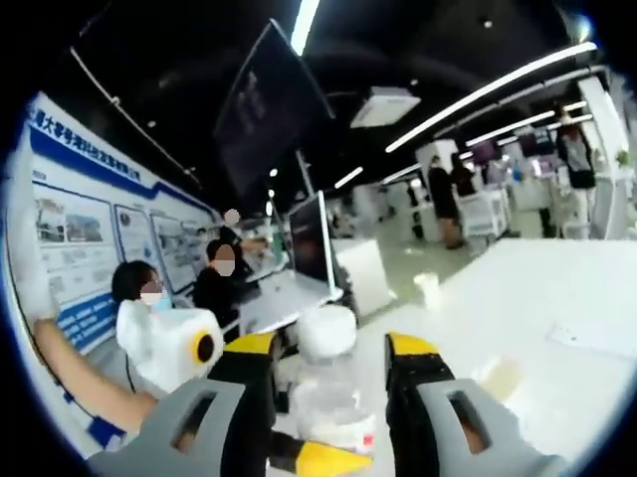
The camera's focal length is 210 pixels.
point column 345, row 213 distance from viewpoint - 453 cm
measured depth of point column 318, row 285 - 56 cm
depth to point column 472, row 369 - 26 cm
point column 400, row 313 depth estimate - 57 cm
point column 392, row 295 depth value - 226 cm
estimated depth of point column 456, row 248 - 286 cm
